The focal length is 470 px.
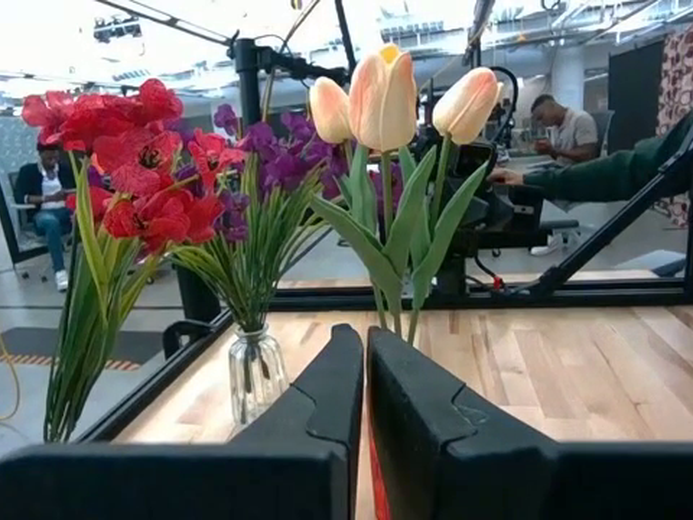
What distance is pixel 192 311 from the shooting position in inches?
66.55

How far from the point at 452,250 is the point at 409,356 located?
684 mm

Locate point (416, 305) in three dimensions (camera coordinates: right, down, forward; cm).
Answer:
(4.6, 3.0, 31.1)

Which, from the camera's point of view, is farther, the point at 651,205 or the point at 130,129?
the point at 651,205

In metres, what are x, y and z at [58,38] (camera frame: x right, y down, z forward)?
(-2.725, -2.096, 4.257)

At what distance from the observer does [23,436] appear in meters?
1.973

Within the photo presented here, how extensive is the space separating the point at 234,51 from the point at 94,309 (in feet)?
3.427

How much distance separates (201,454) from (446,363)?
0.598 meters

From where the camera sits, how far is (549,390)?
52.4 cm

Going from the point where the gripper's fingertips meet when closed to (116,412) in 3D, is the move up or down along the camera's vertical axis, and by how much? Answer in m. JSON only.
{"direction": "down", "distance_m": 0.156}

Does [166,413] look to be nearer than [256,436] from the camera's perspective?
No

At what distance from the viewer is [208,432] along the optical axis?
49.6cm

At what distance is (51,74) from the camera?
170.25 inches

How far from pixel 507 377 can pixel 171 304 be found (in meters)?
3.308

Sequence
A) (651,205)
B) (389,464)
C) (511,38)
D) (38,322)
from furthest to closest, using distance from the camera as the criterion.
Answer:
(511,38) > (38,322) > (651,205) > (389,464)

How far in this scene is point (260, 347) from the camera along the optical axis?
47.3 centimetres

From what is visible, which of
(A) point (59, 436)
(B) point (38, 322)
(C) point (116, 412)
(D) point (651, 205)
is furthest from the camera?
(B) point (38, 322)

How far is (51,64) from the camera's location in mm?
4302

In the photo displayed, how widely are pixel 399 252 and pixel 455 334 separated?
1.464 feet

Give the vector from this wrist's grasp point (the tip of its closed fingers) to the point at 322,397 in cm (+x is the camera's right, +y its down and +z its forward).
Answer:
(-0.8, 0.1, -4.0)

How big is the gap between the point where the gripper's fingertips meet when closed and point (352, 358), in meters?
0.024

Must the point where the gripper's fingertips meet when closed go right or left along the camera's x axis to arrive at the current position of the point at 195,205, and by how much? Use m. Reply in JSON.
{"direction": "left", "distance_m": 0.073}

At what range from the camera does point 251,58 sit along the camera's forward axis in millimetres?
1134

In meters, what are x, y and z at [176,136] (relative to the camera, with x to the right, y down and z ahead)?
(-0.072, -0.052, 0.195)

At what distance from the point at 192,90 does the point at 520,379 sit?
469.5 cm

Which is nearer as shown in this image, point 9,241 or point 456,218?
point 456,218

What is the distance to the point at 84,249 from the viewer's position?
0.228 meters
